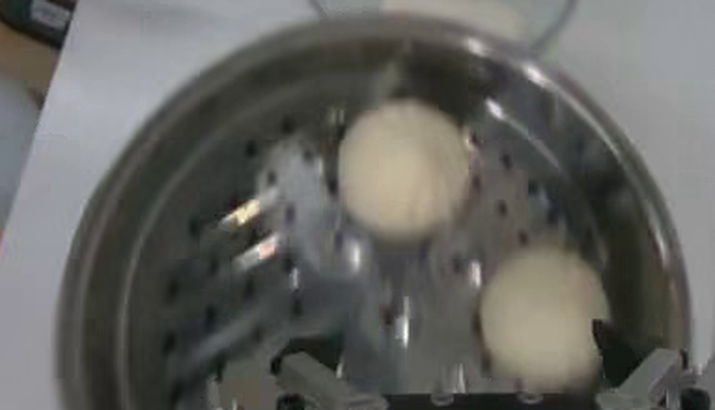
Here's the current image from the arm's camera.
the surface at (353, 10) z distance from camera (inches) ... 21.4
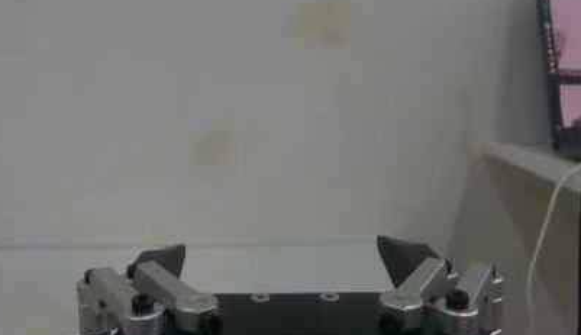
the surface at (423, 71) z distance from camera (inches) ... 26.4
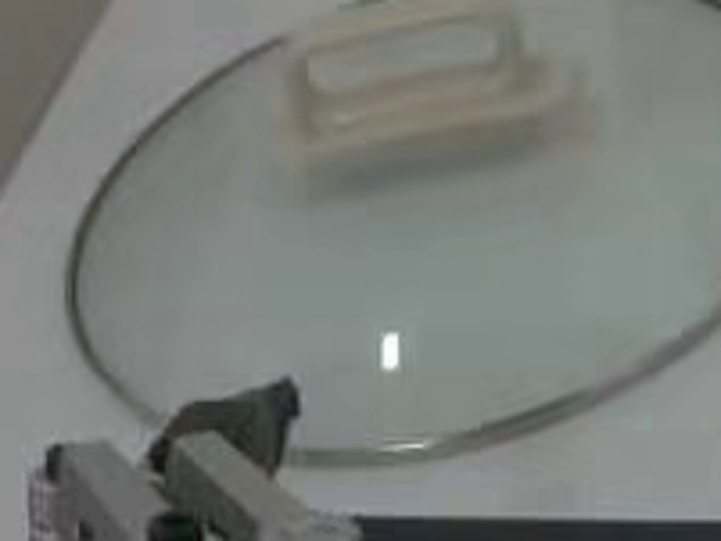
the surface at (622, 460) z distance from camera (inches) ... 13.0
